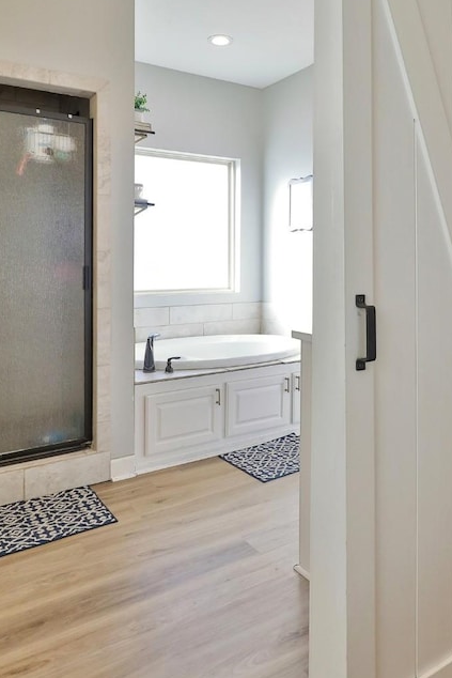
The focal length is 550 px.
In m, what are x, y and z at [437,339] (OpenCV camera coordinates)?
(0.56, 0.00, 1.43)

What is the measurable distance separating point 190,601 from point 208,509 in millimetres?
765

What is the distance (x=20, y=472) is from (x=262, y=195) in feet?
10.4

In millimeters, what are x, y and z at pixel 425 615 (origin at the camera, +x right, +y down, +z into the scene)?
(522, 714, 1457)

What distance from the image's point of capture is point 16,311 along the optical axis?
2.89 meters

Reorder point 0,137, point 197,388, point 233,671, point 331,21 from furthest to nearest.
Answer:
1. point 197,388
2. point 0,137
3. point 233,671
4. point 331,21

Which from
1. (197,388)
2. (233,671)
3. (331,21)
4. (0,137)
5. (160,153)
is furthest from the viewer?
(160,153)

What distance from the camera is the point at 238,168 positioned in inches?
191

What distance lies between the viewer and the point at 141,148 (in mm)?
4351

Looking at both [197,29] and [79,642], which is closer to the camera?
[79,642]

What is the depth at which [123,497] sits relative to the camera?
301cm

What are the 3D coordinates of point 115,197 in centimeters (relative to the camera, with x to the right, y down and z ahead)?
(-63, -81, 309)

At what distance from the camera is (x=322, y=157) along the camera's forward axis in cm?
128

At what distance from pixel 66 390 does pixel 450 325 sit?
224 cm

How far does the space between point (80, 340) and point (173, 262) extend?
173 centimetres

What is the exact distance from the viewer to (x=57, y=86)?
285cm

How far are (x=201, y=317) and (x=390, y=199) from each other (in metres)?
3.49

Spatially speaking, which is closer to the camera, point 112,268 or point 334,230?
point 334,230

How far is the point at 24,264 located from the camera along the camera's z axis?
288cm

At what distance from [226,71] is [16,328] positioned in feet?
9.38

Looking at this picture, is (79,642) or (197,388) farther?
(197,388)

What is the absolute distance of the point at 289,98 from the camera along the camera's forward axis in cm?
455

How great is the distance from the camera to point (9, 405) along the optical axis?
9.67 feet
